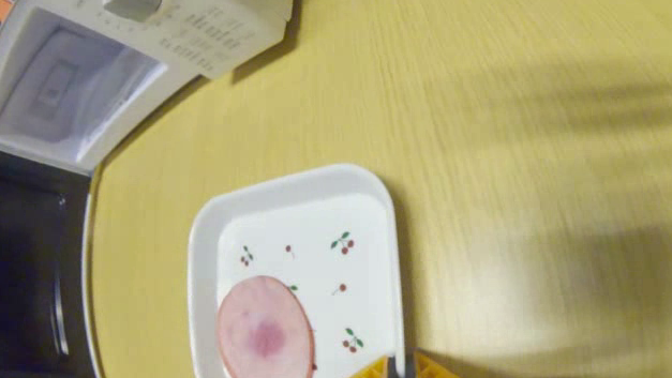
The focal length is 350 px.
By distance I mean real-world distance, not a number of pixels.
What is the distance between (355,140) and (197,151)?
0.16 meters

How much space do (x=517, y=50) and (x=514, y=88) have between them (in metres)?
0.03

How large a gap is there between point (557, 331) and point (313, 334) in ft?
0.40

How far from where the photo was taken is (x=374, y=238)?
0.17 meters

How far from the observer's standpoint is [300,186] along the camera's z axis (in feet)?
0.63

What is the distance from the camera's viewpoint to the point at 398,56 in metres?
0.20

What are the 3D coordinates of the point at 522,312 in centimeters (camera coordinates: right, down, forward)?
(7.9, 5.9, 12.1)

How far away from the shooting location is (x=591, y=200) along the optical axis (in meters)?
0.12

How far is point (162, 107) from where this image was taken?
1.188ft

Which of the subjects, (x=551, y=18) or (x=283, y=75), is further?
(x=283, y=75)

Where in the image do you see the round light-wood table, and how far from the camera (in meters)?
(611, 186), 0.117 meters

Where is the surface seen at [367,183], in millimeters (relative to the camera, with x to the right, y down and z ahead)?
(15, -3, 169)

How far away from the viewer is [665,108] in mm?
109

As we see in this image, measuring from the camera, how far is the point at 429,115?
0.18 m

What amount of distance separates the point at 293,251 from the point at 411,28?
0.18 metres

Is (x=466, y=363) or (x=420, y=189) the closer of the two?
(x=466, y=363)

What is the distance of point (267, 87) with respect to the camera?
26.2 centimetres

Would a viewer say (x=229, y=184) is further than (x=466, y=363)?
Yes
